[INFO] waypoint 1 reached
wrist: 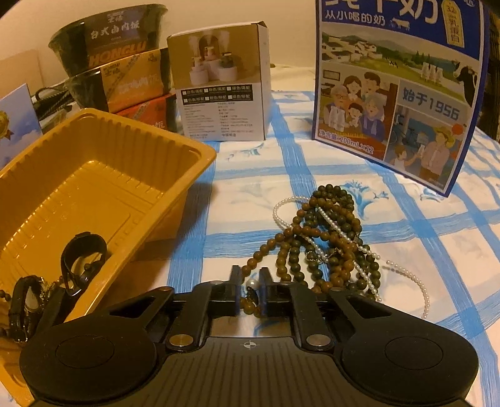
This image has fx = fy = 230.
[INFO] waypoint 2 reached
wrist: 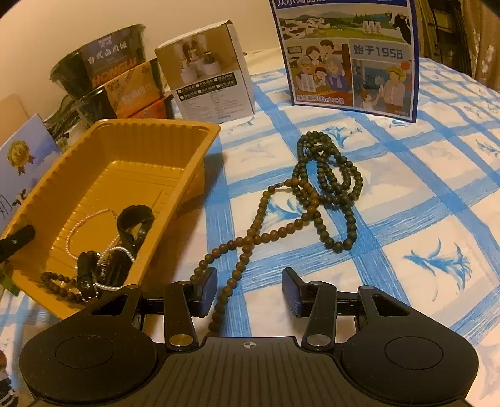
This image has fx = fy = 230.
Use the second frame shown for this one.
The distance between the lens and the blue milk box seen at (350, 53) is 26 centimetres.
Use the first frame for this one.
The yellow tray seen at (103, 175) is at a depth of 25 centimetres.
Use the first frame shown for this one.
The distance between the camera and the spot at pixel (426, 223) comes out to 20 centimetres.
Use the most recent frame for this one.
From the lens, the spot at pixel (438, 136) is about 24 centimetres away.
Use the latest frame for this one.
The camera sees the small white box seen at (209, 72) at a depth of 34 centimetres.
